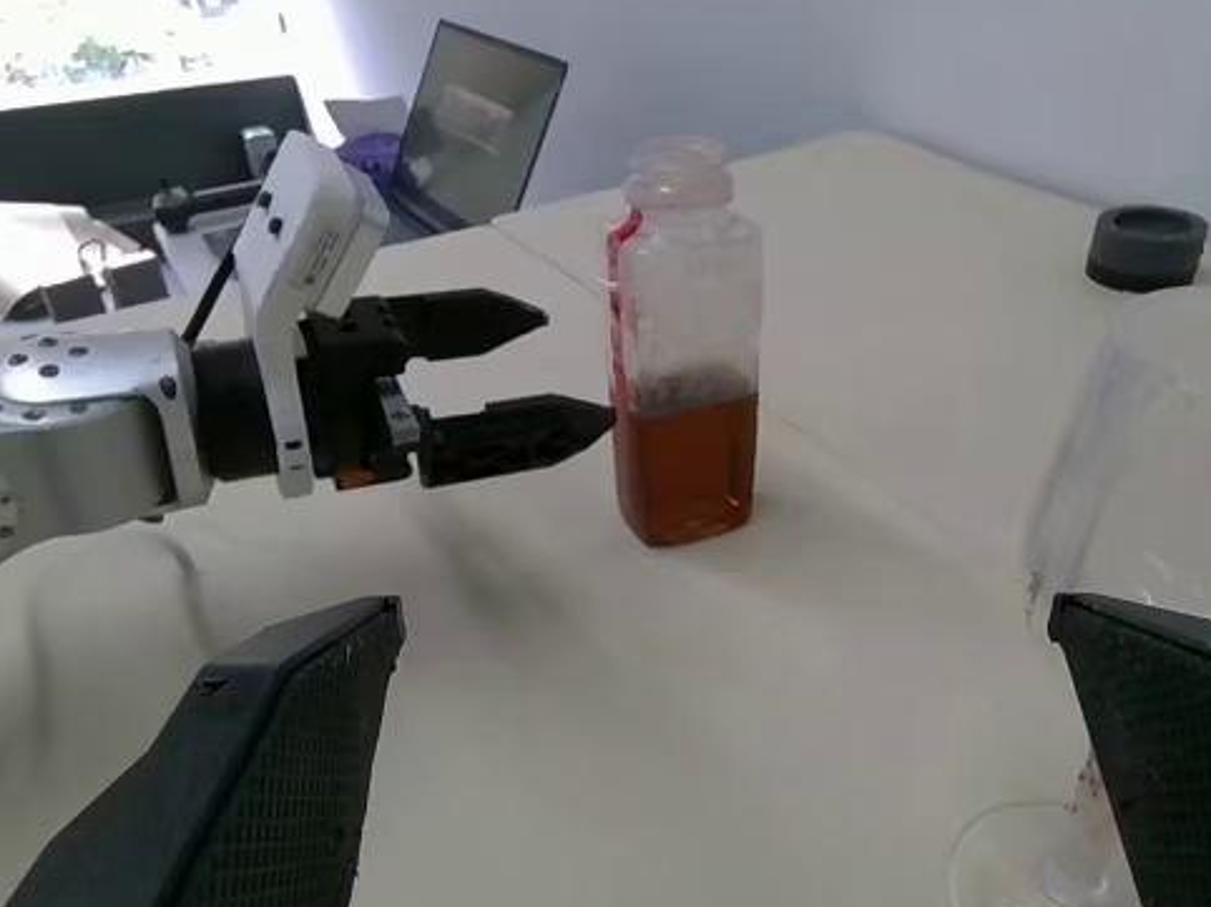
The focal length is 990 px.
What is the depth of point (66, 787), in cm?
32.0
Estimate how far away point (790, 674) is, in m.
0.345
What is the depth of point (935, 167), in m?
0.757
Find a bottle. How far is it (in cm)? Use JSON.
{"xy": [682, 257], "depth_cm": 34.4}
